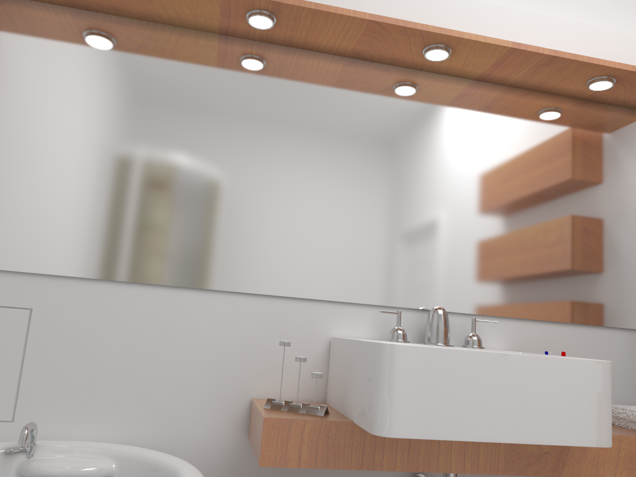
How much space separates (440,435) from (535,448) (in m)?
0.42

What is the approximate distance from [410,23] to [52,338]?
4.91ft

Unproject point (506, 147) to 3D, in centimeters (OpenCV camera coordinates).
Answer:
(71, -34, 209)

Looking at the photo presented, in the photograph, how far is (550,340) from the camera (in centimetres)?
202

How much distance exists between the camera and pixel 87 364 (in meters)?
1.69

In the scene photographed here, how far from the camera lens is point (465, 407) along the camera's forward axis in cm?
134

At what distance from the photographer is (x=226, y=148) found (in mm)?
1865

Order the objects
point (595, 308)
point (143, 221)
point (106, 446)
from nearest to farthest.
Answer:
point (106, 446), point (143, 221), point (595, 308)

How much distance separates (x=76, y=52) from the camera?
1.81m

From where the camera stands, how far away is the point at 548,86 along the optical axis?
2.10m

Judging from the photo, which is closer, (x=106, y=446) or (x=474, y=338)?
(x=106, y=446)

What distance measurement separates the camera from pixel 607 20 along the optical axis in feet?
7.48

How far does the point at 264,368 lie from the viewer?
1.79m

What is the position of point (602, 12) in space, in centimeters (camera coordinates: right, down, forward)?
(118, -94, 228)

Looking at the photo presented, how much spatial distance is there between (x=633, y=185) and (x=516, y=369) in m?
1.22

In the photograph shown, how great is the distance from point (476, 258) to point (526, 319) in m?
0.29

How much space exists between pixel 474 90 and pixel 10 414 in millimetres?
1909

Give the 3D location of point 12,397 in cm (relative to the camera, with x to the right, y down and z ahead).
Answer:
(-91, 47, 163)

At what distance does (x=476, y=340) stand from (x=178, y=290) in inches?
39.3

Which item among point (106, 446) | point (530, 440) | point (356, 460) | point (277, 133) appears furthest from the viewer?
point (277, 133)

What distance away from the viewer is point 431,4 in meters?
1.96

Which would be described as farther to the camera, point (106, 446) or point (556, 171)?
point (556, 171)

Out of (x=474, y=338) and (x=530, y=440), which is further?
(x=474, y=338)
